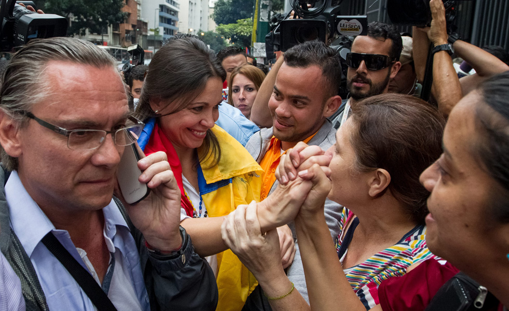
how long the black sunglasses at x=369, y=60 in real life
(Unit: inches) Format: JSON -> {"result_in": 5.0}
Please, the length of the wire-framed eyeglasses at x=94, y=134 in inches? Format: JSON -> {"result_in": 6.7}
